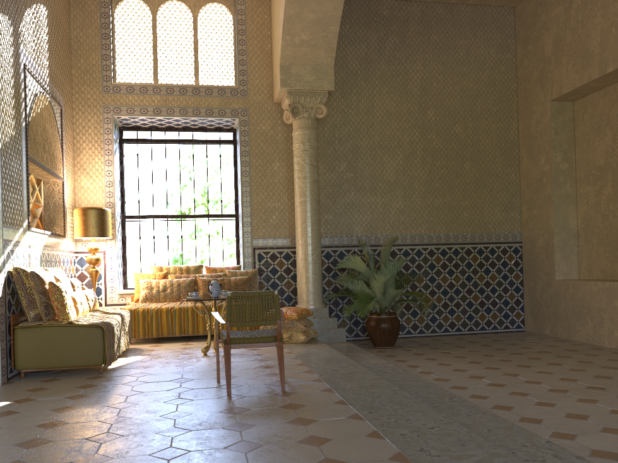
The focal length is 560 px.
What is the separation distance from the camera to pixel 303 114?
12.6 metres

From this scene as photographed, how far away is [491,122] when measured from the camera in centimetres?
1445

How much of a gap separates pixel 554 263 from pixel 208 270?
8.04m

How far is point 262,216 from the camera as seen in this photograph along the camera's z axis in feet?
43.2

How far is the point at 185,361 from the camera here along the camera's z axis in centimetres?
887

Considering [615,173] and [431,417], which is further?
[615,173]

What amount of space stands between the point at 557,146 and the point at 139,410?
1133 centimetres

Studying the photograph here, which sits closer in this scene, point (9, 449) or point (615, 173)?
point (9, 449)

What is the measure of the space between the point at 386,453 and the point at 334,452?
0.41m

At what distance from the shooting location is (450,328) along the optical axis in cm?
1389

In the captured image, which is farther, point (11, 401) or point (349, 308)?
point (349, 308)

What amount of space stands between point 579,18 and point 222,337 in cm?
1057

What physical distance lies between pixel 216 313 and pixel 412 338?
753 cm

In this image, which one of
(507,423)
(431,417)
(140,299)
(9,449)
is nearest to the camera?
(9,449)

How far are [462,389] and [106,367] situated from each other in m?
5.38

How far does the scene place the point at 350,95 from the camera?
13765 mm

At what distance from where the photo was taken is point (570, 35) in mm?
12586

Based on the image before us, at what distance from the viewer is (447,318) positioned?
13892 mm

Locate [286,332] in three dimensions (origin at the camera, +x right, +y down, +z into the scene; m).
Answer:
(-0.43, 1.95, 10.69)

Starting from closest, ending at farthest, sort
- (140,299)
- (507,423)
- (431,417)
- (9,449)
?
(9,449)
(431,417)
(507,423)
(140,299)

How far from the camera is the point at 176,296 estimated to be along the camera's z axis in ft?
39.0

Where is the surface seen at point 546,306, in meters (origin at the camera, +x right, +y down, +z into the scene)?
(5.70, 1.81, 13.39)

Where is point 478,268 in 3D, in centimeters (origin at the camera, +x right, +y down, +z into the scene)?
(427, 94, 1413)
